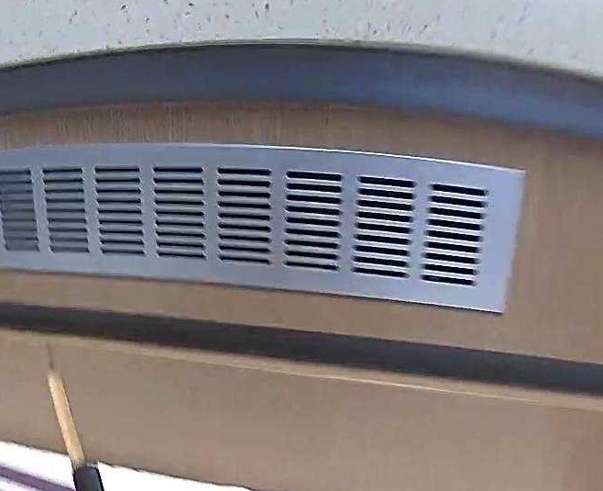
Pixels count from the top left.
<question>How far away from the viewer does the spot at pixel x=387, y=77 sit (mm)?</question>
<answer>276 millimetres</answer>
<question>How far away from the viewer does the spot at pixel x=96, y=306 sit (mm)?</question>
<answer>339 millimetres</answer>
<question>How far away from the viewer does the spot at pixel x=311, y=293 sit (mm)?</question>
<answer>316 millimetres</answer>
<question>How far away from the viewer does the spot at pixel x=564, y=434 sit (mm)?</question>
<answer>313 millimetres</answer>
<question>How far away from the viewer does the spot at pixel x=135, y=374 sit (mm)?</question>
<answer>353 millimetres</answer>
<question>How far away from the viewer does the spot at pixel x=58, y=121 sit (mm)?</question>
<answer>309 millimetres</answer>
